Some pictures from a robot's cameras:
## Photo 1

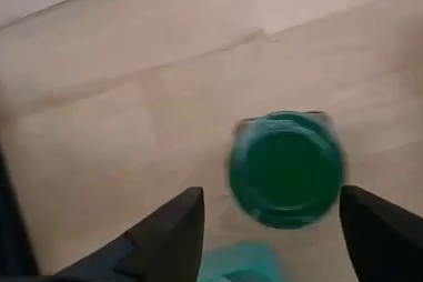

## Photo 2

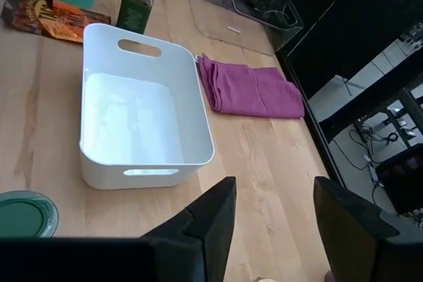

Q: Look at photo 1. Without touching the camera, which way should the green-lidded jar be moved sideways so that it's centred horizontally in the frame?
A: Left.
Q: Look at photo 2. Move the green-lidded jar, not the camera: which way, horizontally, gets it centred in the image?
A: Right.
